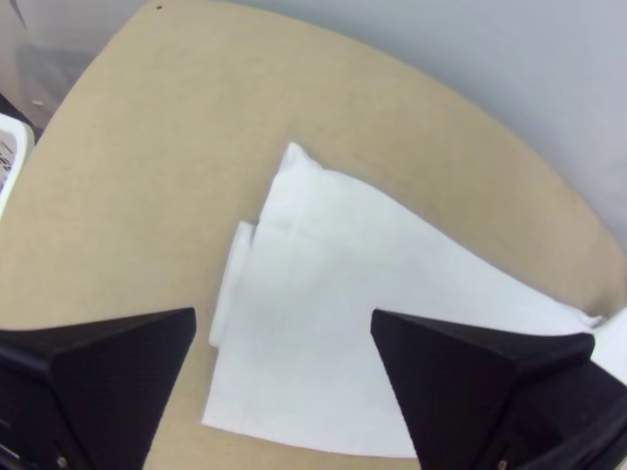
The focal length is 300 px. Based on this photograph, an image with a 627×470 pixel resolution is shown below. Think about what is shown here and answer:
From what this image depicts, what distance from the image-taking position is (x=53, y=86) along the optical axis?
1.582 feet

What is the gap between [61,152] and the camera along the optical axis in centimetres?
18.5

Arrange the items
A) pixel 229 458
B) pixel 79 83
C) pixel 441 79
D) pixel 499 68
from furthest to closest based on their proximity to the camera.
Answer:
pixel 441 79 → pixel 499 68 → pixel 79 83 → pixel 229 458

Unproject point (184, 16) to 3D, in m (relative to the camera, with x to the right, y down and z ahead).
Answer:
(-0.130, -0.236, 0.235)

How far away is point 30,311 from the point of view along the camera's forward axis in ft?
0.508

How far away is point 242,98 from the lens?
22.6cm

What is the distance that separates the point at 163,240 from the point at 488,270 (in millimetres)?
273

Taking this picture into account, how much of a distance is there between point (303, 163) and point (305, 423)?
0.194 meters

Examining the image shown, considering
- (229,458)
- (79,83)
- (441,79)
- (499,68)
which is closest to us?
(229,458)

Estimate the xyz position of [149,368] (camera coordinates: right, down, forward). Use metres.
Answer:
(-0.044, 0.037, 0.068)

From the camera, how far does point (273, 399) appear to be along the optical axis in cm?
18.6

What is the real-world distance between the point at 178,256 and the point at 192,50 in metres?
0.195

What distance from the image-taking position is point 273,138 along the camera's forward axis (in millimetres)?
223

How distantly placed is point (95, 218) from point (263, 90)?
0.562ft

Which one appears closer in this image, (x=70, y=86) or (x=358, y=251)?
(x=358, y=251)

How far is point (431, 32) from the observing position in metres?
0.244

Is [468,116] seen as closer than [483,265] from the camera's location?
No

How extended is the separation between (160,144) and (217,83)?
0.072m

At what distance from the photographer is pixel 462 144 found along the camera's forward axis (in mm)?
265

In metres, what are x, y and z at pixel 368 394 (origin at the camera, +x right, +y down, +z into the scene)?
(0.044, 0.118, 0.199)

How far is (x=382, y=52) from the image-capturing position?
0.887 ft

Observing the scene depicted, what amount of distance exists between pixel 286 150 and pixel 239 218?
0.064 m
